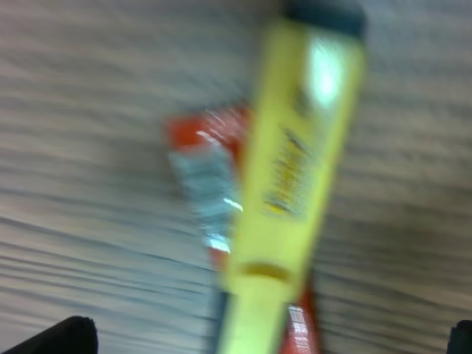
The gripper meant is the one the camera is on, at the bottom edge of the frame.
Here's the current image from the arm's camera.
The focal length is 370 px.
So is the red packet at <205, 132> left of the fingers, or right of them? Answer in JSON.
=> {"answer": "left"}
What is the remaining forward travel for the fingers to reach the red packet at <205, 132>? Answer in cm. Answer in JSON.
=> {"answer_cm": 4}
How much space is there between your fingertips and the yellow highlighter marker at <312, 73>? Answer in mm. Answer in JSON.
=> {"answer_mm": 67}
